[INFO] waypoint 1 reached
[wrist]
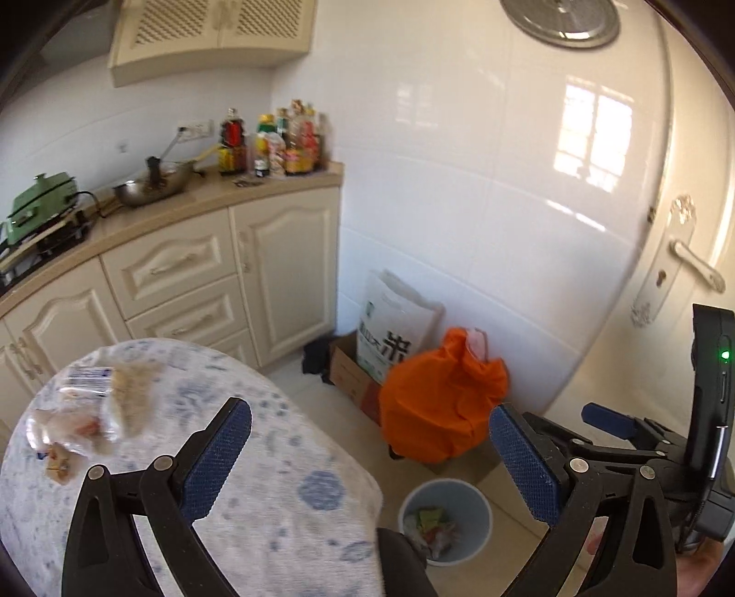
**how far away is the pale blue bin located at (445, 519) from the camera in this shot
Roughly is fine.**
Around 71 centimetres.

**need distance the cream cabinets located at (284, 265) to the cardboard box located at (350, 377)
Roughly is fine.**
Somewhere around 46 centimetres.

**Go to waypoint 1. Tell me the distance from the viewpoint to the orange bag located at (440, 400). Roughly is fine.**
The orange bag located at (440, 400) sits about 71 centimetres away.

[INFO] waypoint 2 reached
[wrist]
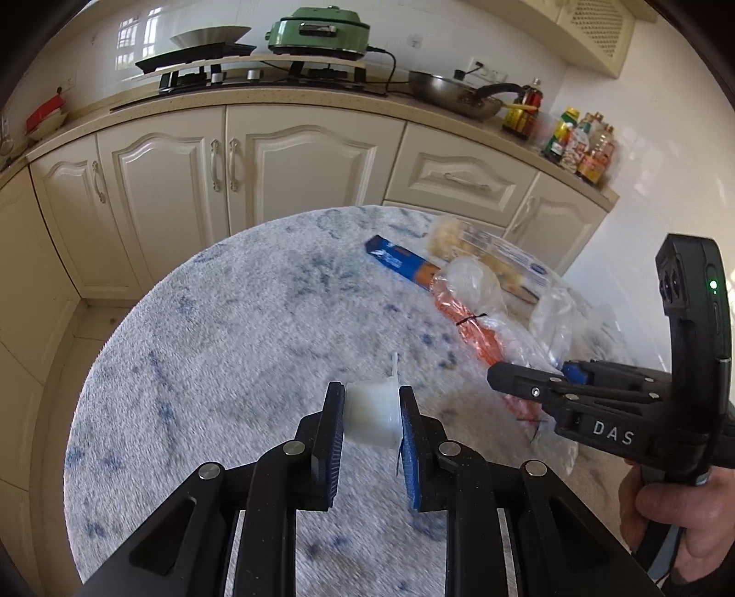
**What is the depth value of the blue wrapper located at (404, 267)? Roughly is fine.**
It's roughly 21 centimetres from the lens.

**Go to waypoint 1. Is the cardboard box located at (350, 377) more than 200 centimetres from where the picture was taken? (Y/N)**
N

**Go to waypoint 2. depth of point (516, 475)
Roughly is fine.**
Its depth is about 7 centimetres.

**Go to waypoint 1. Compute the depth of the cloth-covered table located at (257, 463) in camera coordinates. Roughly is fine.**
22 centimetres from the camera.

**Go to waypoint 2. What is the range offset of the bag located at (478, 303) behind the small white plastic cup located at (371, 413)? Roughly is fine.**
6 centimetres more distance.

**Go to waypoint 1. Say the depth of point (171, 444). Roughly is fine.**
21 centimetres, roughly.

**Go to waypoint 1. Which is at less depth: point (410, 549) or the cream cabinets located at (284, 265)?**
That would be point (410, 549).

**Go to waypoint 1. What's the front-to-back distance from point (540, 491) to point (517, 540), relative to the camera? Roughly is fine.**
Roughly 59 centimetres.

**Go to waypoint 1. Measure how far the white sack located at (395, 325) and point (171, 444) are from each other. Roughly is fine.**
I get 70 centimetres.

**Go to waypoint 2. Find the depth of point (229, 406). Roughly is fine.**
About 13 centimetres.

